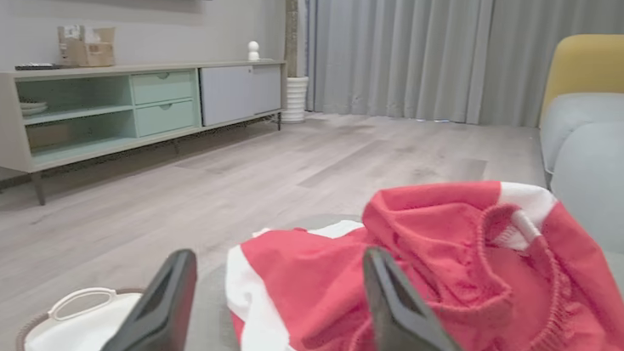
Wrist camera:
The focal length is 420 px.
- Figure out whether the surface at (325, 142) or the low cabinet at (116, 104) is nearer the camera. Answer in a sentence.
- Of the two, the low cabinet at (116, 104) and the surface at (325, 142), the one nearest the camera is the low cabinet at (116, 104).
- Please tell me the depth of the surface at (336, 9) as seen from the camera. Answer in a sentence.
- The distance between the lens and the surface at (336, 9) is 3.87 m.
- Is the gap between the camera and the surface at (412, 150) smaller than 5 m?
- Yes.
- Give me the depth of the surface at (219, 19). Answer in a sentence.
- From the viewpoint of this photo, the surface at (219, 19) is 2.93 m away.
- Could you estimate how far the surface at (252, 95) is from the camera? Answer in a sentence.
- The image puts the surface at (252, 95) at a depth of 2.76 m.
